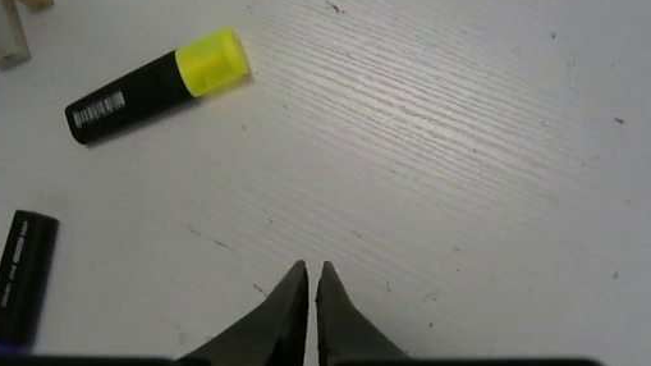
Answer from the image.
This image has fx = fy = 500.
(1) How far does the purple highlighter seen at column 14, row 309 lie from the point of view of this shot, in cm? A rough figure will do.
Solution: Roughly 27 centimeters from the viewpoint.
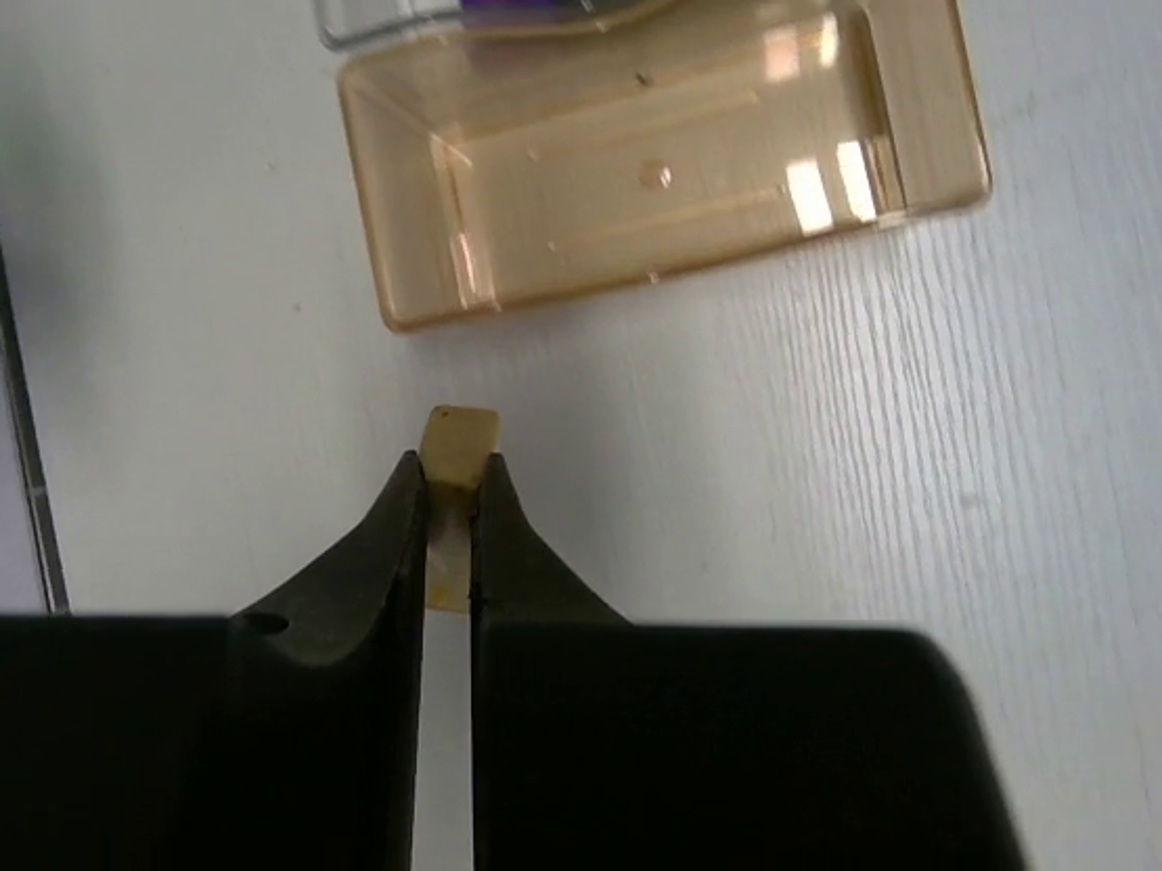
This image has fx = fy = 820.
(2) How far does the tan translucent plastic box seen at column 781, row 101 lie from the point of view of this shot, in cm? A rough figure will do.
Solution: Roughly 26 centimeters from the viewpoint.
